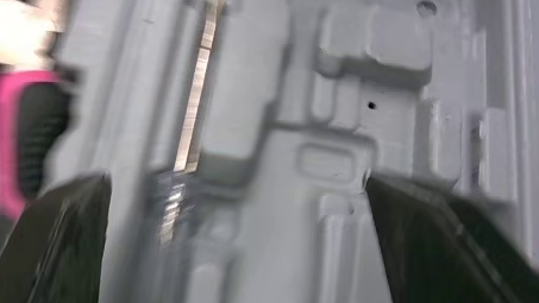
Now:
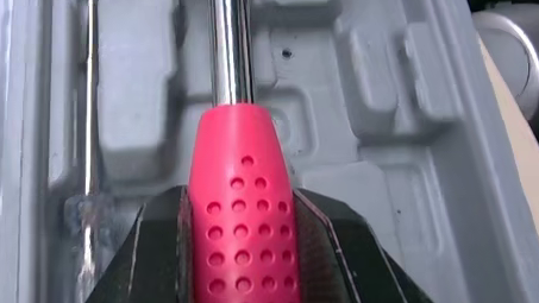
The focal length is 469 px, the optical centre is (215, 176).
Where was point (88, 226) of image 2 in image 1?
[171, 211]
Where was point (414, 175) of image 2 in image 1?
hidden
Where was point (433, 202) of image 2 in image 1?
hidden
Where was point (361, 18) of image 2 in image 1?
[445, 91]
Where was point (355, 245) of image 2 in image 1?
on the gripper
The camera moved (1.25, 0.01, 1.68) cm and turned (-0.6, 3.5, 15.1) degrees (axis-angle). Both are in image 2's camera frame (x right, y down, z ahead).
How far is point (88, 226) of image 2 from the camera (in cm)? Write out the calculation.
In image 1: (171, 211)
Lens distortion: small
Without the rotation = (171, 211) rotated by (0.6, -3.5, -15.1) degrees = (152, 220)
Disparity in x = 152 - 88 = 64 px
Pixels from centre = 152 - 215 = -63 px
Depth = (focal length · move right - pixels from centre · move ahead) / disparity = (469 · 1.25 - (-63) · 1.68) / 64 = (586.25 - (-105.84)) / 64 = 692.09 / 64 = 10.8 cm
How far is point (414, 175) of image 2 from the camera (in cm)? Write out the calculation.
In image 1: hidden, so can't triangulate
Depth by eye ≈ 12.4 cm
